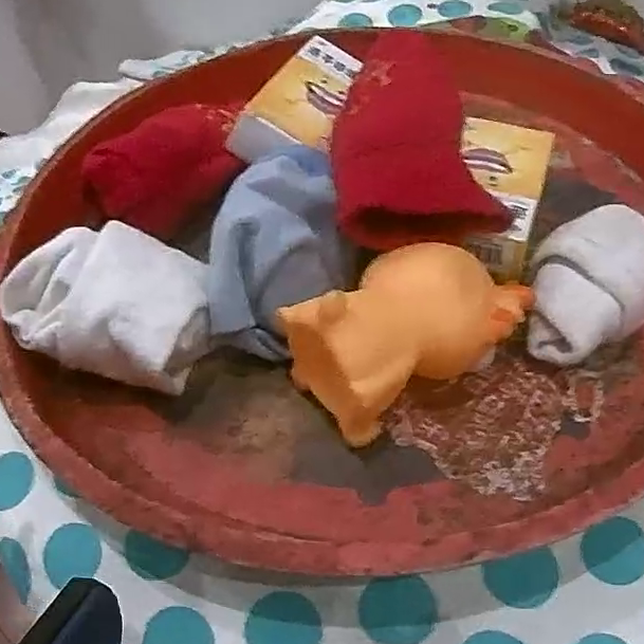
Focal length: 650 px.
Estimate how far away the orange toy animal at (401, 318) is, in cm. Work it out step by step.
Real span ≈ 7.2 cm
Edges: (304, 390), (479, 263)
Span in pixels = √((479 - 304)² + (390 - 263)²) = 216 px
Depth = focal length × real span / span in pixels = 650 × 7.2 / 216 = 21.7 cm
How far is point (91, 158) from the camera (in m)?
0.246
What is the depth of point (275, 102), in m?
0.268
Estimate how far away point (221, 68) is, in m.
0.326
